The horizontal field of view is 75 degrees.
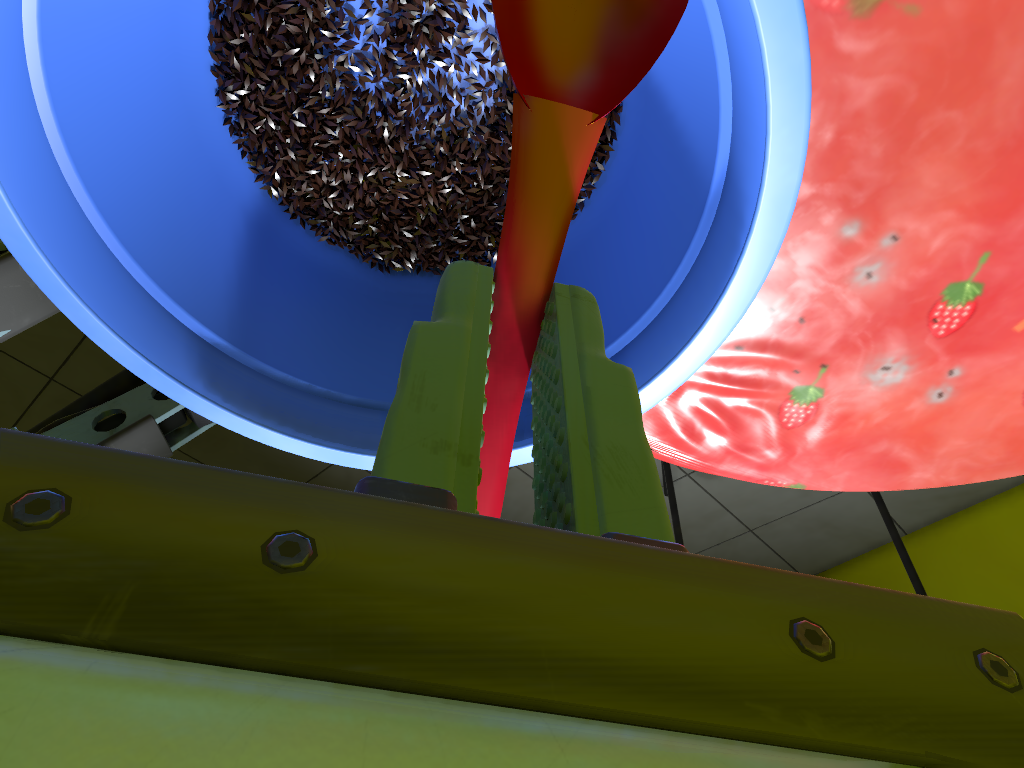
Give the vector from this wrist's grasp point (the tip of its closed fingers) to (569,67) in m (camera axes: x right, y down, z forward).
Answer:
(0.013, -0.056, 0.000)

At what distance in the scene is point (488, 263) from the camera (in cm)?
38.9

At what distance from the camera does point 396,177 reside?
1.180 ft

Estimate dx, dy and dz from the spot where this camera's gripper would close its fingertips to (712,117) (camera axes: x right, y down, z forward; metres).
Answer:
(0.077, -0.086, 0.103)

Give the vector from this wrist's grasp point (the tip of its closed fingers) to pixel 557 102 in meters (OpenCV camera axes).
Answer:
(0.009, -0.043, -0.010)

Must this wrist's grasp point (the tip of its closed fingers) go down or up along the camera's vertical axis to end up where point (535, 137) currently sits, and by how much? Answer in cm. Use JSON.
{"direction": "up", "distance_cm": 3.6}

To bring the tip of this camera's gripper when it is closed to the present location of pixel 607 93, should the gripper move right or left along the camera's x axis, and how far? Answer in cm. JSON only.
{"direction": "right", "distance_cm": 2.1}

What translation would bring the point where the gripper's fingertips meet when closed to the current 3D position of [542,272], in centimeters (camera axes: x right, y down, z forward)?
(0.6, -0.8, -0.8)

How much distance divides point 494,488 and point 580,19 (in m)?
0.110

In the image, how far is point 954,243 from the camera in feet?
1.259

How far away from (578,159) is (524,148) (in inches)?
0.47

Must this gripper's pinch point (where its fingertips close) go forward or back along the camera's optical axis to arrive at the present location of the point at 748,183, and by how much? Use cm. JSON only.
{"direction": "forward", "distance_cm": 9.3}

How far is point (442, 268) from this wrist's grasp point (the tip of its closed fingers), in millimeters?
251

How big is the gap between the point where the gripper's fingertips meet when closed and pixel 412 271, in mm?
259

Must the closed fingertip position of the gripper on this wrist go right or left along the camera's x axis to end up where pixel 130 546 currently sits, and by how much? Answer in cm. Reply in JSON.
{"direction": "left", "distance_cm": 3.2}

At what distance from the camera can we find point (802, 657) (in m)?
0.063

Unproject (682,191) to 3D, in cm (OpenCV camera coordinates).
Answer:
(7.4, -8.4, 29.0)

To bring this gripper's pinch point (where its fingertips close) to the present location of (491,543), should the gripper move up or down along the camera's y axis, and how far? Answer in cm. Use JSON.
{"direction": "down", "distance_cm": 3.2}

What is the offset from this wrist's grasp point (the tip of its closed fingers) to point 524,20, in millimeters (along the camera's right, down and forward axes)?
(3, -64, -4)
